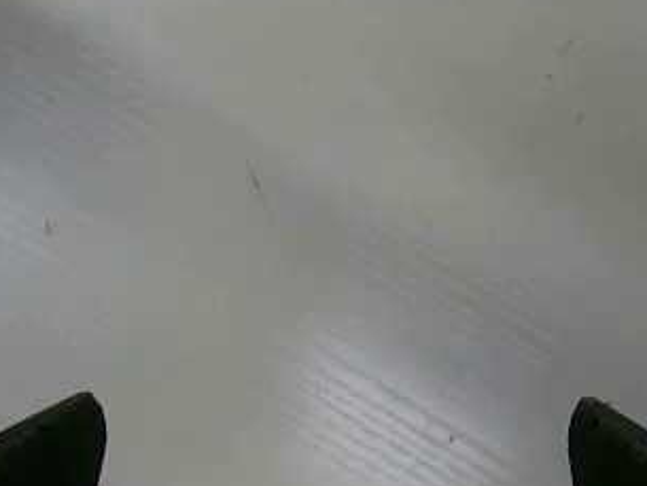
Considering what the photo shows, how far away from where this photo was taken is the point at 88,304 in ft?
0.96

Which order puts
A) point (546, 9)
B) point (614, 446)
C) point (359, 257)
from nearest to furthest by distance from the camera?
point (614, 446), point (546, 9), point (359, 257)

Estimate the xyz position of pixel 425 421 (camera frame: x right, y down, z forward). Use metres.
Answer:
(0.037, 0.065, 0.300)

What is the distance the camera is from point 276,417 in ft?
0.99

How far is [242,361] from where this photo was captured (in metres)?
0.30

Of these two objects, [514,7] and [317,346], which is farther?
[317,346]

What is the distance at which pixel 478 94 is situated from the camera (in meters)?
0.27

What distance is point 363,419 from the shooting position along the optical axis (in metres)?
0.30

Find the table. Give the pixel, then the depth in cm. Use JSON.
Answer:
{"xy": [412, 122], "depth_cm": 27.0}

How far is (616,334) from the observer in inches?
11.31

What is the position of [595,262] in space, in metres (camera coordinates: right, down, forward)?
(0.093, 0.007, 0.280)

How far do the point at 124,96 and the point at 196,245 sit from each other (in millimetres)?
53

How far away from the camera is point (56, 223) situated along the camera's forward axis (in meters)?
0.28

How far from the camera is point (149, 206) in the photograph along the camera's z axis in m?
0.28

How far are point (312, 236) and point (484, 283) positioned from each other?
6.1 cm

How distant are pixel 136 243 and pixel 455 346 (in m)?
0.12

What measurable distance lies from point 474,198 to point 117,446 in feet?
0.52

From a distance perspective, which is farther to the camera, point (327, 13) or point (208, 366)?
point (208, 366)
